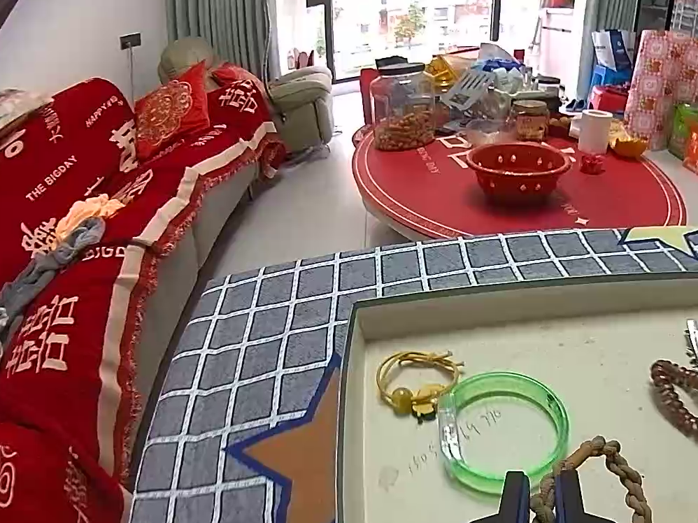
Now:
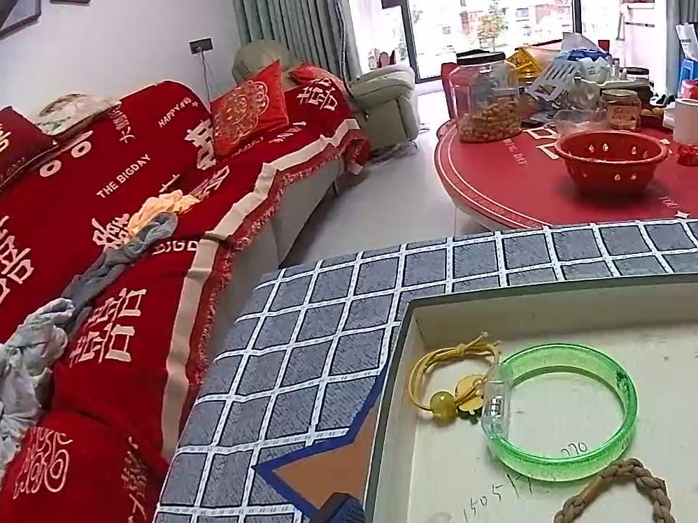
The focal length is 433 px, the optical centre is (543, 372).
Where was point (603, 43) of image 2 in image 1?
[518, 53]
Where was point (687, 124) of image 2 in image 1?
[592, 134]
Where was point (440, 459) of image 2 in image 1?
[385, 426]
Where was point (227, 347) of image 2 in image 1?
[184, 348]
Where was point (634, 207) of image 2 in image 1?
[537, 214]
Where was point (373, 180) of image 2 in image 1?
[286, 183]
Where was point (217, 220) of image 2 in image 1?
[143, 226]
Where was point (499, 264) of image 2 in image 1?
[420, 271]
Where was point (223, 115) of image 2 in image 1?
[147, 116]
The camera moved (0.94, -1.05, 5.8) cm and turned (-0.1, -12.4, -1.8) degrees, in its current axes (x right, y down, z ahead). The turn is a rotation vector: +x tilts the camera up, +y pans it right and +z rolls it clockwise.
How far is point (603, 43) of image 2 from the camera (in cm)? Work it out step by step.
Match in image 1: (518, 53)
Lens distortion: too large to triangulate
Depth by eye ≈ 122.2 cm
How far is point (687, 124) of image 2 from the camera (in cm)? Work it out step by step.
Match in image 1: (592, 134)
Lens distortion: too large to triangulate
Depth by eye ≈ 80.5 cm
